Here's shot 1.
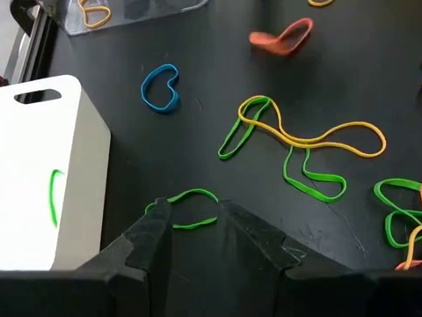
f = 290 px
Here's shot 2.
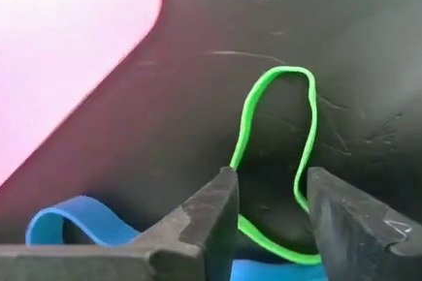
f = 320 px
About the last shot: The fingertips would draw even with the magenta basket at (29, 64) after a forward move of 0.04 meters.
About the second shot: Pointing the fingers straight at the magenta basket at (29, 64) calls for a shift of 0.10 meters to the left and 0.03 meters up.
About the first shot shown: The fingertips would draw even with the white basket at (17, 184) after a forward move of 0.20 meters.
